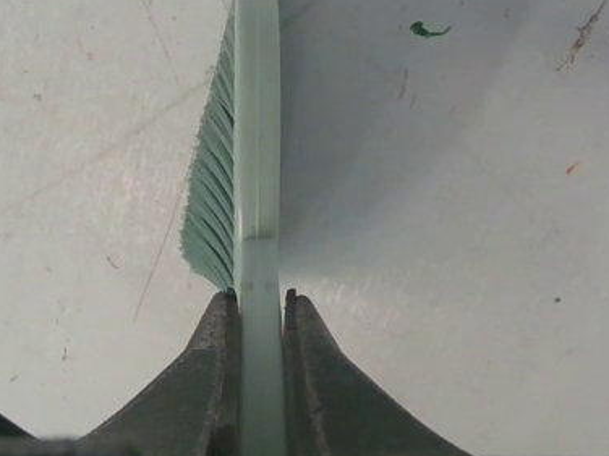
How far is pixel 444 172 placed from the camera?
236 millimetres

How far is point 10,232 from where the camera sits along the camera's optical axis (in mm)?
312

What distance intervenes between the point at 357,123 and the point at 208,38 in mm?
64

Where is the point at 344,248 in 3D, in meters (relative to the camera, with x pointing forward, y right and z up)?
(0.256, 0.014, -0.007)

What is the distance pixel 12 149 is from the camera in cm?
29.8

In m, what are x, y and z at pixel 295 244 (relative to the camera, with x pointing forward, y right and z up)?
(0.263, -0.004, -0.006)

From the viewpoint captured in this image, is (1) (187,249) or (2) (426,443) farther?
(1) (187,249)

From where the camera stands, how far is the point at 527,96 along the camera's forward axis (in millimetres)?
221

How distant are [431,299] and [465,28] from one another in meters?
0.093

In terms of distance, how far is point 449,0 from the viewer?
0.221 meters

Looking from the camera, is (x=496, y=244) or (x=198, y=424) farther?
(x=496, y=244)

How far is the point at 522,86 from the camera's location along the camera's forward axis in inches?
8.67

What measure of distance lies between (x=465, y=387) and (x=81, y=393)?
0.178 meters

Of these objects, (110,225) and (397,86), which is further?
(110,225)

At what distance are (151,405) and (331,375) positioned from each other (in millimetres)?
26

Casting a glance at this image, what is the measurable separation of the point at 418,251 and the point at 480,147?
42mm

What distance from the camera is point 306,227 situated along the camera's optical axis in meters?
0.259

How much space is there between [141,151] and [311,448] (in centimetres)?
21.8

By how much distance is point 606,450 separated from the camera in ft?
0.792

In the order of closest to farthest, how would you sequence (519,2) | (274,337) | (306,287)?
(274,337) → (519,2) → (306,287)

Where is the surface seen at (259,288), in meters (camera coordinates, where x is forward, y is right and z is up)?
(0.129, -0.008, -0.011)

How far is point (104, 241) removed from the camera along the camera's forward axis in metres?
0.294

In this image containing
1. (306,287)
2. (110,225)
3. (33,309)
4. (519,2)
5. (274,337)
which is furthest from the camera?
(33,309)
